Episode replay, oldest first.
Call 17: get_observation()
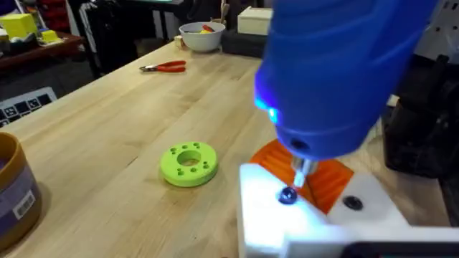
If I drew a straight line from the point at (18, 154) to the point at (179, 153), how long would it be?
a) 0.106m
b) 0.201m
b) 0.201m

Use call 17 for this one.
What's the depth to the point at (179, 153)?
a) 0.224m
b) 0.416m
b) 0.416m

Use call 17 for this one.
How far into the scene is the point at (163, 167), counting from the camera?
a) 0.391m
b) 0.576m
a) 0.391m

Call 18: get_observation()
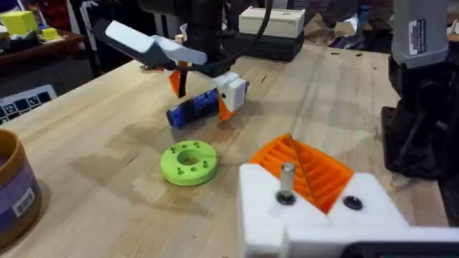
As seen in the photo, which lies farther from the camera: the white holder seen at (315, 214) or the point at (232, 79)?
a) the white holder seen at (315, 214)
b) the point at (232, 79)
b) the point at (232, 79)

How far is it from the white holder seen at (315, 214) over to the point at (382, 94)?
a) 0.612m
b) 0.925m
a) 0.612m

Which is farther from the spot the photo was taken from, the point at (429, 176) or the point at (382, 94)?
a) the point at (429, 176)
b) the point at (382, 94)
b) the point at (382, 94)

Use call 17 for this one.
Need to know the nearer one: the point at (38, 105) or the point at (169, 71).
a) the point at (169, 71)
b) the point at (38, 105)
a) the point at (169, 71)

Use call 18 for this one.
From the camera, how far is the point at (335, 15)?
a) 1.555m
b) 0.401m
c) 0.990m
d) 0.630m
a) 1.555m

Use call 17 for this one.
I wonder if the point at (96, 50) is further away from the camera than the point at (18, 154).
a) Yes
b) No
a) Yes

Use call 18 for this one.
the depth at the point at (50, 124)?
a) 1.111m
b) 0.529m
b) 0.529m

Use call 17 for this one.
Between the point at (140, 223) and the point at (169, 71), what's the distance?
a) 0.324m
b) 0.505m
b) 0.505m

